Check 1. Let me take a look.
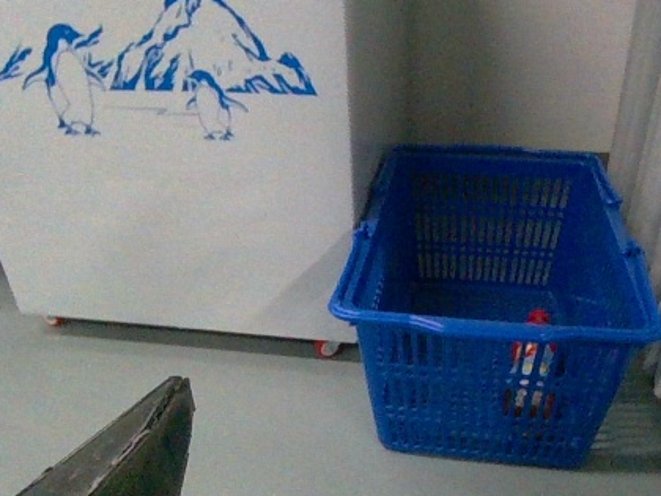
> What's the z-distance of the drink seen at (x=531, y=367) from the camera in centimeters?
The depth is 66.7 centimeters.
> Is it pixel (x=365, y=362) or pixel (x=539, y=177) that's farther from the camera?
That would be pixel (x=539, y=177).
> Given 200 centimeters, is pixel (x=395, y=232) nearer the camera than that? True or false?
true
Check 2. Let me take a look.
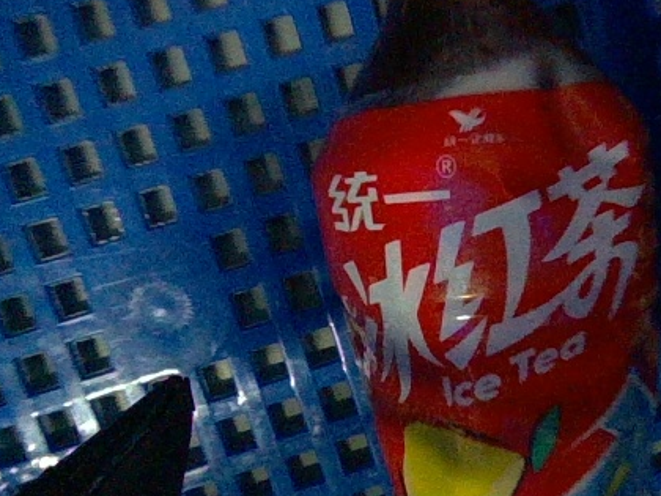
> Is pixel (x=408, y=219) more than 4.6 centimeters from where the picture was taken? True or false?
true
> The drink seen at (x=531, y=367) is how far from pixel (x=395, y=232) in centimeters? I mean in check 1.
Best guess: 29.0 centimeters.
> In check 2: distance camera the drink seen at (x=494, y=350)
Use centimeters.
It's 9.9 centimeters away.
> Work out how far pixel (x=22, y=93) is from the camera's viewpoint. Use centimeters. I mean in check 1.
Pixel (x=22, y=93) sits about 77.9 centimeters away.
